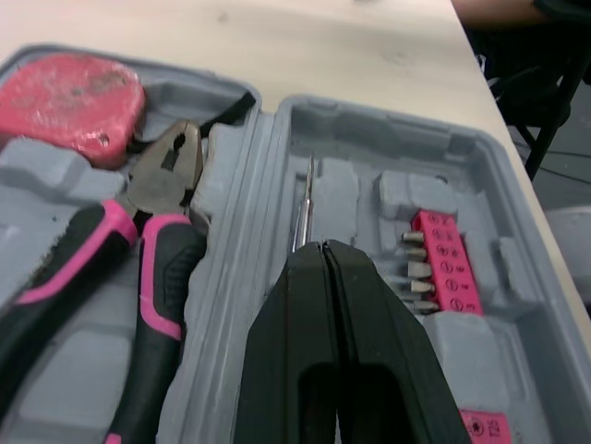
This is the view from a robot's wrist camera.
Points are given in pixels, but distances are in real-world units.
distance from the spot at (x=201, y=394) to the spot at (x=198, y=331) ... 0.018 m
the spot at (x=244, y=223) / the spot at (x=545, y=265) distance ... 0.121 m
the spot at (x=371, y=16) to the spot at (x=365, y=16) dist ... 0.006 m
deeper object, the spot at (x=244, y=223) vs the spot at (x=371, y=16) ... the spot at (x=371, y=16)
